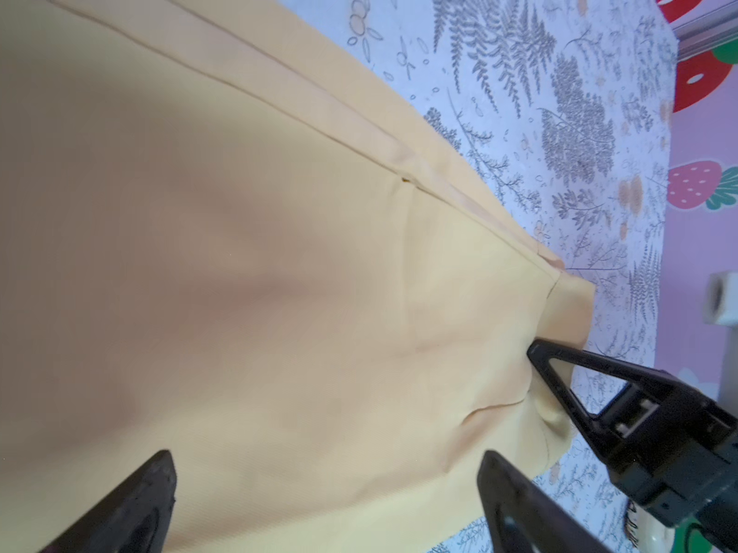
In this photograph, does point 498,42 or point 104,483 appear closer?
point 104,483

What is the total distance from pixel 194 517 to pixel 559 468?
32.8cm

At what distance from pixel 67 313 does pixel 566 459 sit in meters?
0.401

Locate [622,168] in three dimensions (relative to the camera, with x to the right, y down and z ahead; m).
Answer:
(0.273, -0.110, 0.384)

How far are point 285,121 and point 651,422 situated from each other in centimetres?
26.2

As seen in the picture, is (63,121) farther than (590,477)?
No

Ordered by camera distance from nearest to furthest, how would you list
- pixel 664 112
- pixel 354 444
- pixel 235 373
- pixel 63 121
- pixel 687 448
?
pixel 63 121 < pixel 235 373 < pixel 354 444 < pixel 687 448 < pixel 664 112

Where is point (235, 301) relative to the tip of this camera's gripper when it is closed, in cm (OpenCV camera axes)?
(-4.4, -4.4, 3.4)

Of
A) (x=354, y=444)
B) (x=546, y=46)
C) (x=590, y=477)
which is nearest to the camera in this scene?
(x=354, y=444)

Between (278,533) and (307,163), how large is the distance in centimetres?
16.3

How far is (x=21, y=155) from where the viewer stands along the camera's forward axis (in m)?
0.085

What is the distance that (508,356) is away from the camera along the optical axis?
0.825 ft

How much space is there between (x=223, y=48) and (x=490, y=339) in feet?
0.741

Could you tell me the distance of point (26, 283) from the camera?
0.085m

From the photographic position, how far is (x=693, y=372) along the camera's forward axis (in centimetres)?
49.1

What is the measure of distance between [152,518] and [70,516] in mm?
55

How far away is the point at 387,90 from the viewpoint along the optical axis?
176 millimetres

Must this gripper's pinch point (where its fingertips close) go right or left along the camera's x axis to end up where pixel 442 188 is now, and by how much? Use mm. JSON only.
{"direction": "right", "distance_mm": 56}

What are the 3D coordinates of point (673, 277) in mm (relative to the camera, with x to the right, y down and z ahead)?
(435, 2, 512)

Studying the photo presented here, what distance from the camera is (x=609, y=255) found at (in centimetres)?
37.0

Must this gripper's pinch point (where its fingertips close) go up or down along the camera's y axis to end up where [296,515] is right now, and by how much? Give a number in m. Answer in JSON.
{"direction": "down", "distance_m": 0.053}

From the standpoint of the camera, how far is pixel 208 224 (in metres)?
0.118

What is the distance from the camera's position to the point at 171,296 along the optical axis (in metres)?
0.111

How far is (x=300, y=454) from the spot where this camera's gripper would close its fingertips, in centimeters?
6.1

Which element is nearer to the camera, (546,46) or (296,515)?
(296,515)

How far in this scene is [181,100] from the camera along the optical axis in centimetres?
11.2

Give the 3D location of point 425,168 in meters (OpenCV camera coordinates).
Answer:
(0.032, -0.060, 0.194)
